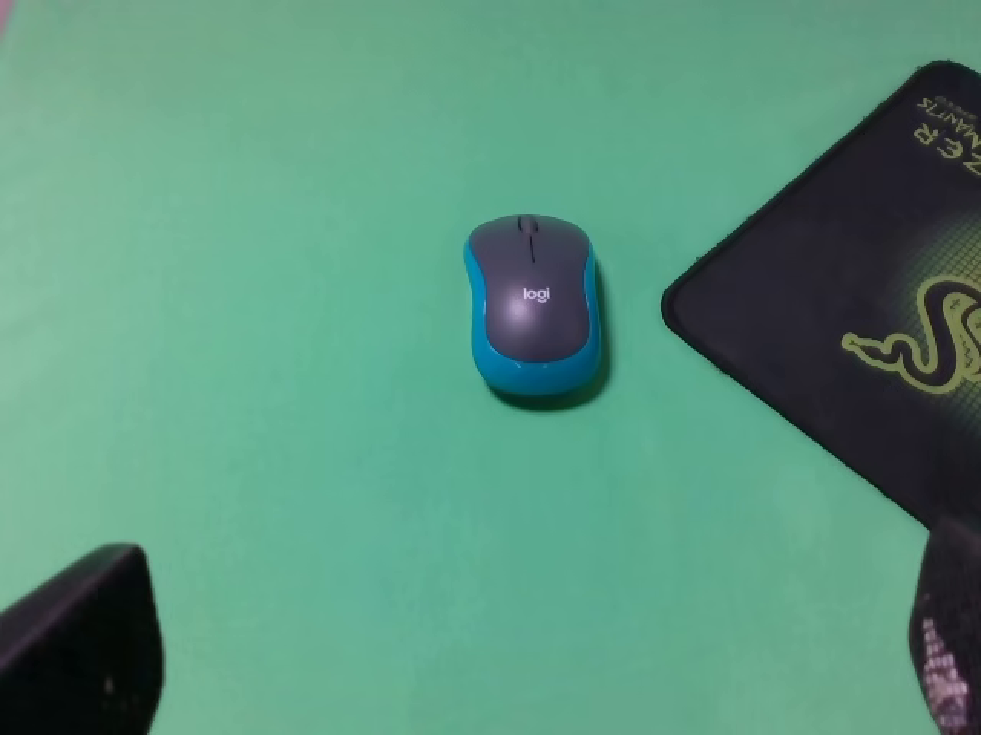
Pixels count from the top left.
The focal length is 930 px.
Operator: Not the length, the width: how wide is the mouse? I need it in inches. No need to be exact. Format: JSON
Robot: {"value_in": 2}
Operator: distance camera the mouse
I need it in inches. No need to be exact. Format: JSON
Robot: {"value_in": 15}
